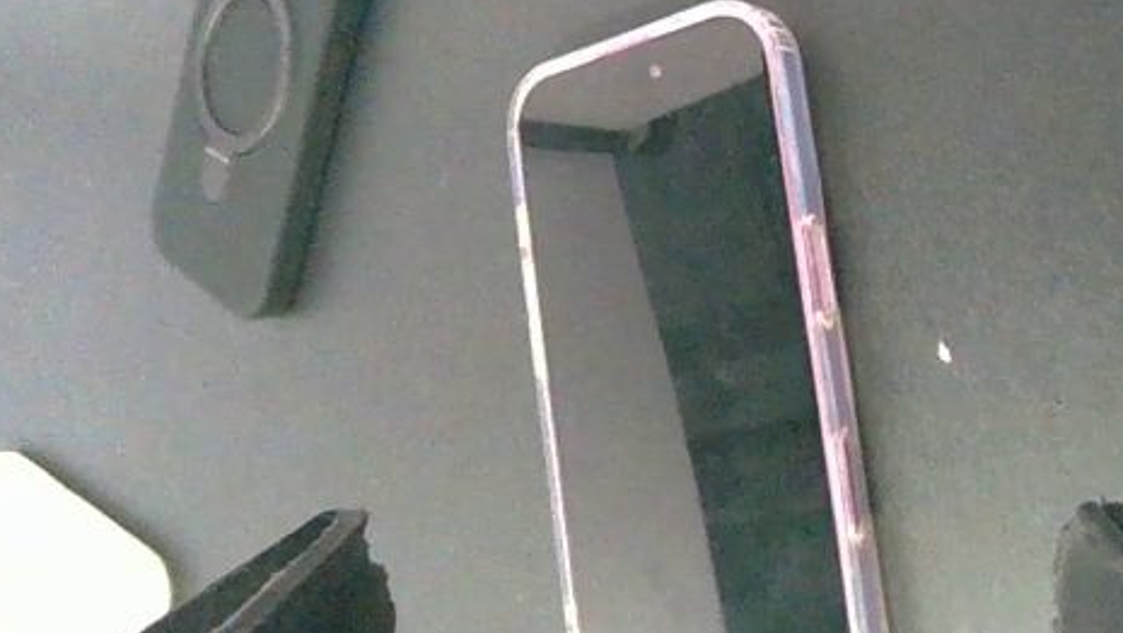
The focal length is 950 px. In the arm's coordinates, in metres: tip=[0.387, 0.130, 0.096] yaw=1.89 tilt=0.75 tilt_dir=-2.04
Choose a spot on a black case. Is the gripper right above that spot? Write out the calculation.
Black case: at (271, 56)
Going straight down, the gripper lands at: (992, 432)
Gap right in the image ≈ -0.210 m
Gap up in the image ≈ 0.095 m
Image right, in the arm's axes = (cos(yaw), sin(yaw)) = (cos(1.89), sin(1.89)) = (-0.314, 0.949)
Image up, in the arm's axes = (-sin(yaw), cos(yaw)) = (-0.949, -0.314)
Move = gap right × image right + gap up × image up = -0.210 × (-0.314, 0.949) + 0.095 × (-0.949, -0.314) = (-0.024, -0.229) m
Goal = tip + move = (0.387, 0.130) + (-0.024, -0.229) = (0.363, -0.099) m
Length of the move = √((-0.024)² + (-0.229)²) = 0.230 m
Lined up (within 0.02 m)? 0.230 ≥ 0.02, so no
